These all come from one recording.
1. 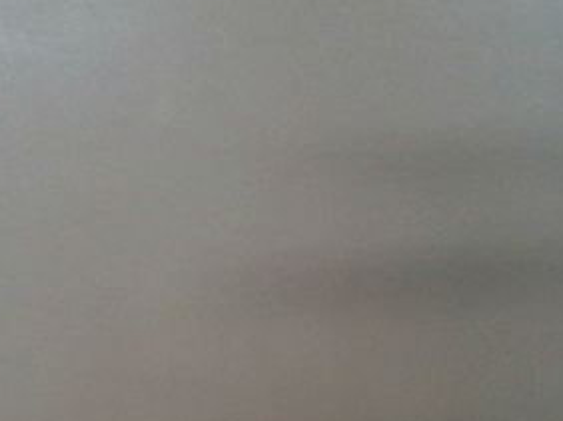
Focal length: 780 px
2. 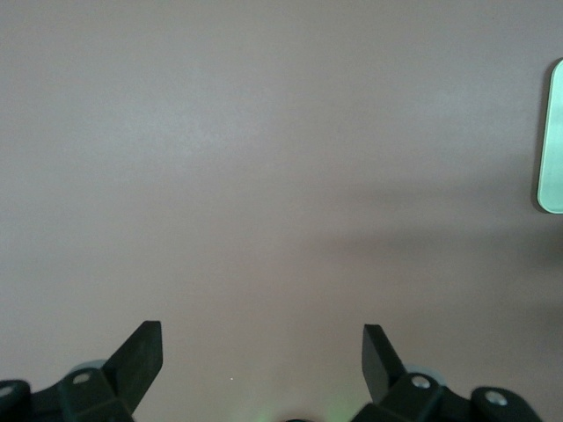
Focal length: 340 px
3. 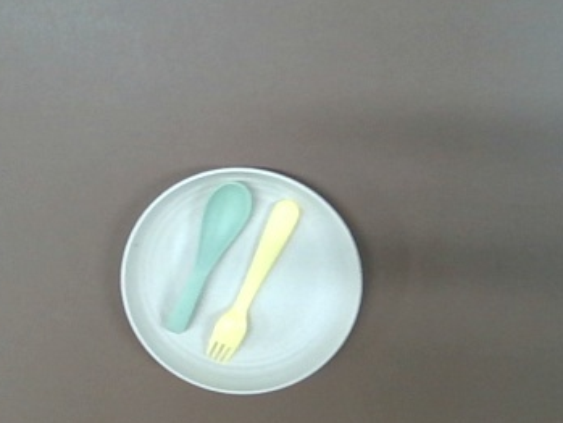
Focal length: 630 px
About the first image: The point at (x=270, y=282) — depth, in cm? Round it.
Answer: ~61 cm
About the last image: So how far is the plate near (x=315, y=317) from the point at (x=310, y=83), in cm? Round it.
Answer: ~20 cm
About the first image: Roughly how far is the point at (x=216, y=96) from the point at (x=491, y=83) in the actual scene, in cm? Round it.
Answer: ~21 cm
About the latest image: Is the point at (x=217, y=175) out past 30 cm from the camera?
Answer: yes
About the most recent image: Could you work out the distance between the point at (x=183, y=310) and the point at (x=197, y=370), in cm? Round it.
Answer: ~6 cm
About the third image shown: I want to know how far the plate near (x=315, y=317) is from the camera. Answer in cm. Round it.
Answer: ~54 cm
